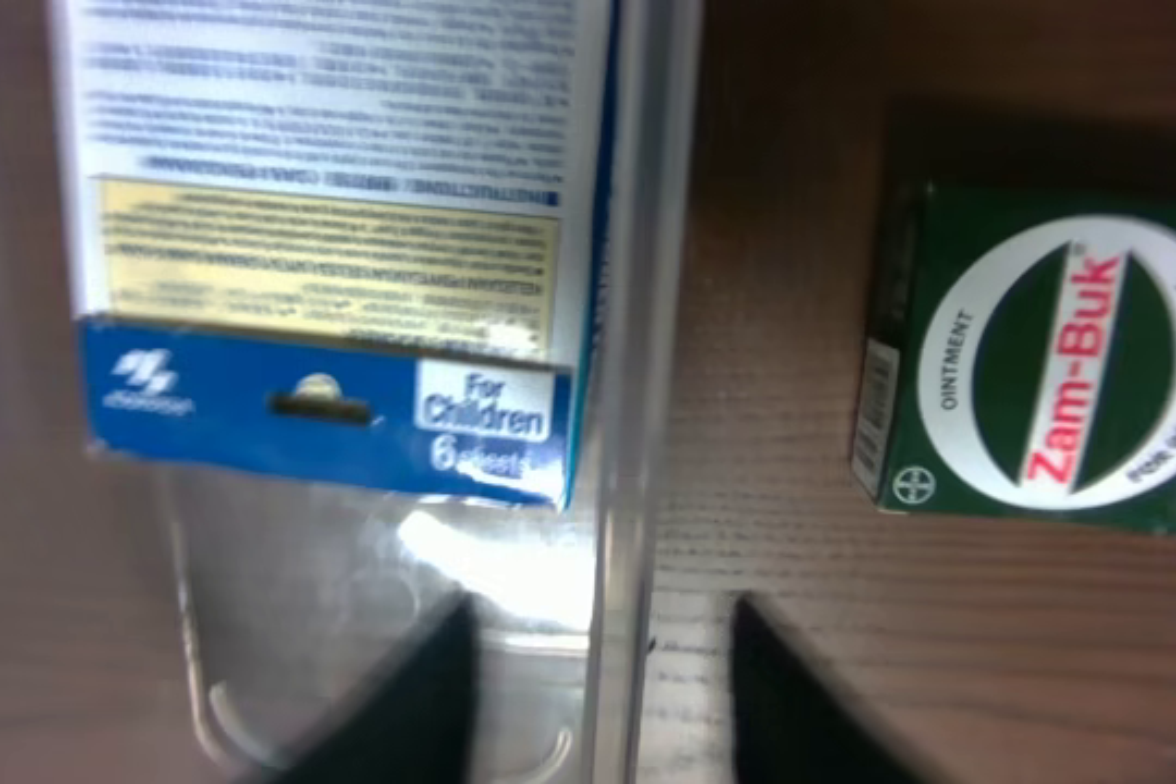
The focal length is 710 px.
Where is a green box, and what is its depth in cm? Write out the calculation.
Position in the image: (1068, 305)
Endpoints: (1054, 517), (1080, 193)
Apparent size = √((1080 − 1054)² + (517 − 193)²) = 325 px
Physical size ≈ 6.1 cm
Depth = focal length × physical size / apparent size = 710 × 6.1 / 325 = 13.3 cm
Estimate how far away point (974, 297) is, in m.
0.13
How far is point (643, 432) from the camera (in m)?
0.17
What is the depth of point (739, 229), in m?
0.16
